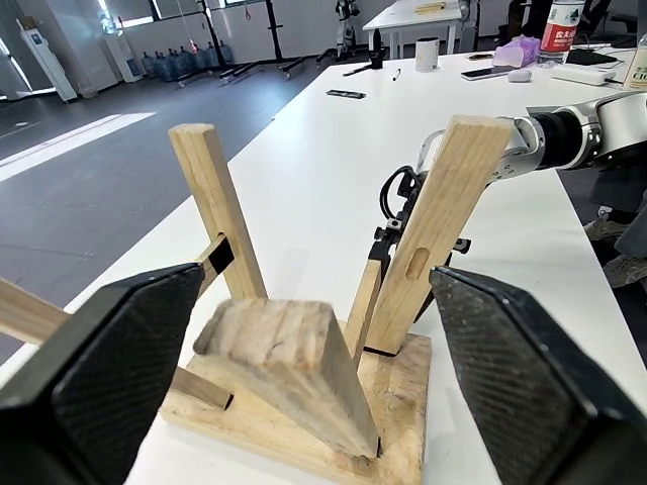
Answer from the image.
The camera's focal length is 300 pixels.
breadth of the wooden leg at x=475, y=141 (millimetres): 33
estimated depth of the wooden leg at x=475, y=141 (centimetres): 17
